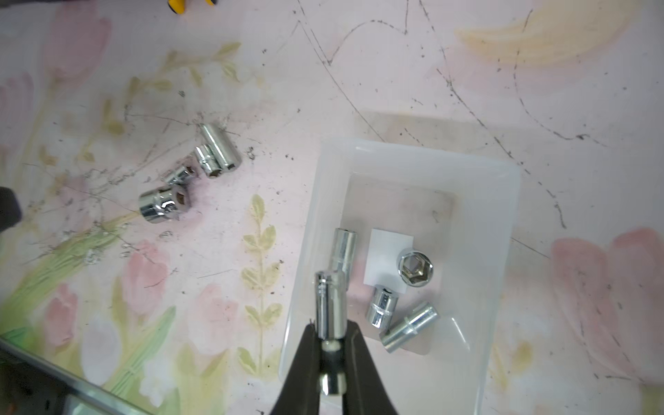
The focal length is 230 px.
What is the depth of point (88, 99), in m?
0.291
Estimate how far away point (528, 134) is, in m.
0.185
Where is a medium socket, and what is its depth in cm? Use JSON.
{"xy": [423, 316], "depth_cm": 17.9}
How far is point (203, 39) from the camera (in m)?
0.259
